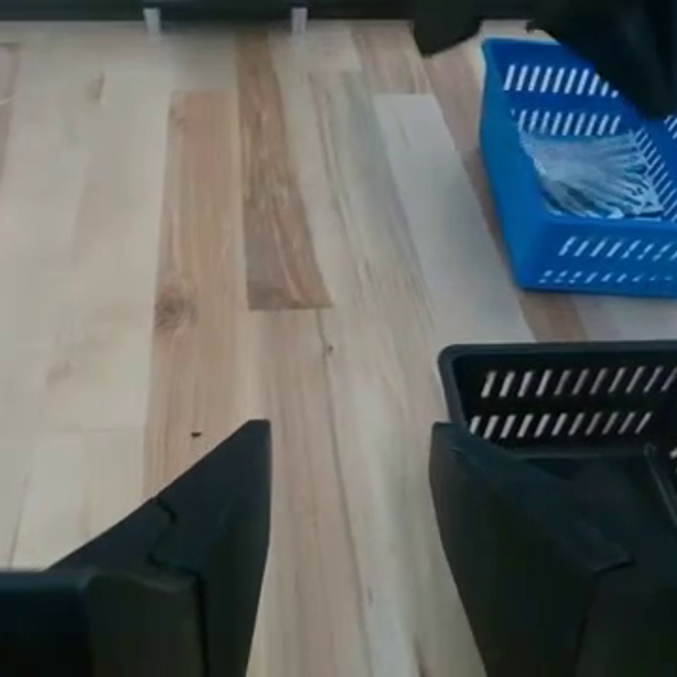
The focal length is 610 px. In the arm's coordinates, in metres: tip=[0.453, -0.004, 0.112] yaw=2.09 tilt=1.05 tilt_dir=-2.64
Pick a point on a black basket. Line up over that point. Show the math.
Black basket: at (670, 442)
Going straight down, the gripper lands at: (312, 627)
Offset right in the image ≈ 0.140 m
Offset up in the image ≈ 0.066 m
Image right, in the arm's axes = (cos(yaw), sin(yaw)) = (cos(2.09), sin(2.09)) = (-0.496, 0.868)
Image up, in the arm's axes = (-sin(yaw), cos(yaw)) = (-0.868, -0.496)
Move = offset right × image right + offset up × image up = 0.140 × (-0.496, 0.868) + 0.066 × (-0.868, -0.496) = (-0.127, 0.089) m
Target = tip + move = (0.453, -0.004) + (-0.127, 0.089) = (0.326, 0.085) m
Length of the move = √((-0.127)² + 0.089²) = 0.155 m
Lined up already (within 0.02 m)? 0.155 ≥ 0.02, so no
